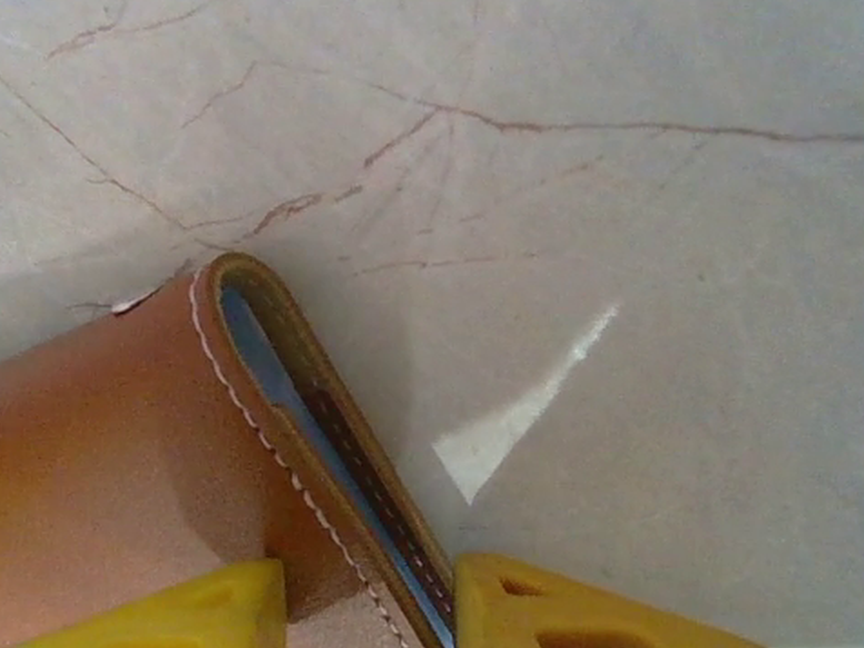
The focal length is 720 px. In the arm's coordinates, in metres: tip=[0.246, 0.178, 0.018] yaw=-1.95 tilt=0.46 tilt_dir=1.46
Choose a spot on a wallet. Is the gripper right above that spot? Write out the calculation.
Wallet: pixel (186, 438)
Going straight down, the gripper lands at: (367, 592)
Offset right in the image ≈ -0.021 m
Offset up in the image ≈ 0.024 m
Image right, in the arm's axes = (cos(yaw), sin(yaw)) = (cos(-1.95), sin(-1.95)) = (-0.370, -0.929)
Image up, in the arm's axes = (-sin(yaw), cos(yaw)) = (0.929, -0.370)
Move = offset right × image right + offset up × image up = -0.021 × (-0.370, -0.929) + 0.024 × (0.929, -0.370) = (0.030, 0.011) m
Target = tip + move = (0.246, 0.178) + (0.030, 0.011) = (0.276, 0.189) m
Length of the move = √(0.030² + 0.011²) = 0.032 m
Lined up (within 0.02 m)? 0.032 ≥ 0.02, so no
